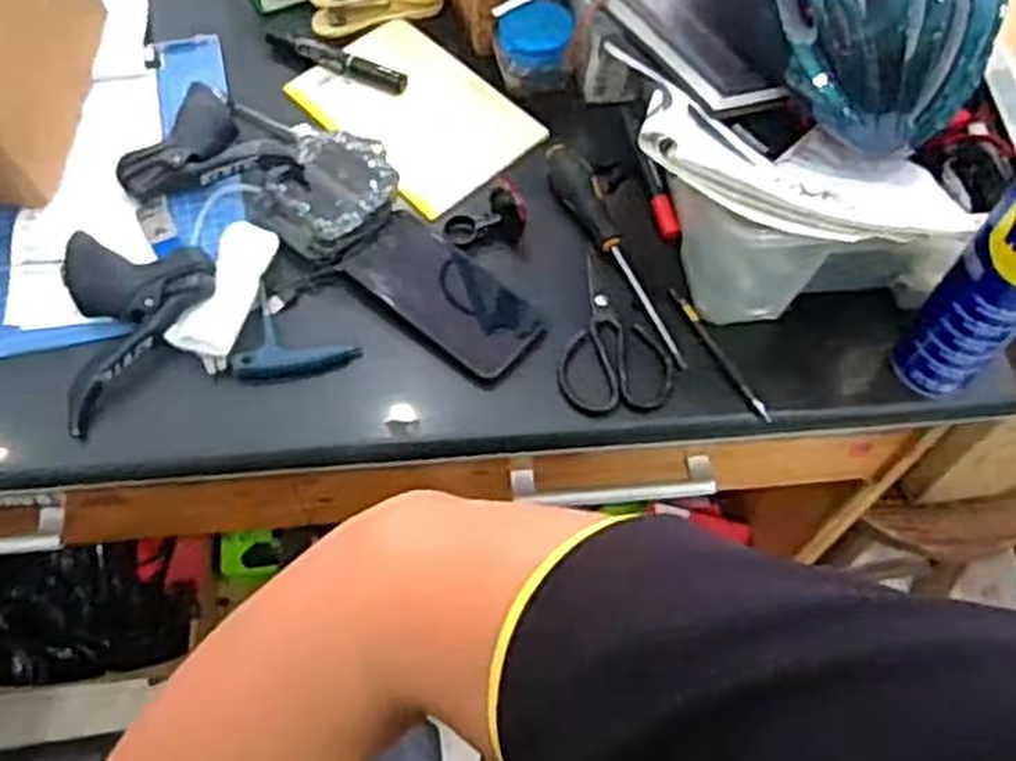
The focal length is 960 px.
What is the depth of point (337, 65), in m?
0.886
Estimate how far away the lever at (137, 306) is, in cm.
73.7
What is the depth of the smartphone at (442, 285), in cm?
77.5
